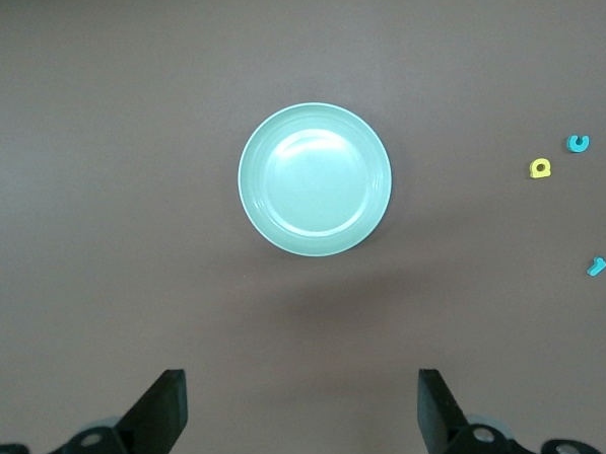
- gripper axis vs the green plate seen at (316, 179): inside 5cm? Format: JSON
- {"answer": false}
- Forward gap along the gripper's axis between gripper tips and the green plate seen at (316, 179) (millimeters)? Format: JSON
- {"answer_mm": 372}
